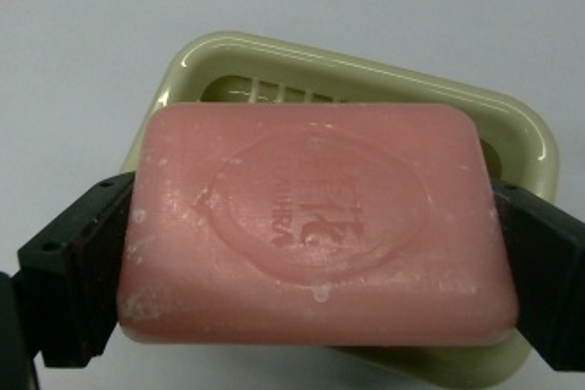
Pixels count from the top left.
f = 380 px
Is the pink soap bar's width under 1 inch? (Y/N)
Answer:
N.
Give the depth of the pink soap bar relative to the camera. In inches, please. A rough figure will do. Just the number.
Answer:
3
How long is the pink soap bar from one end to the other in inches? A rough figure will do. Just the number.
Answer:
3
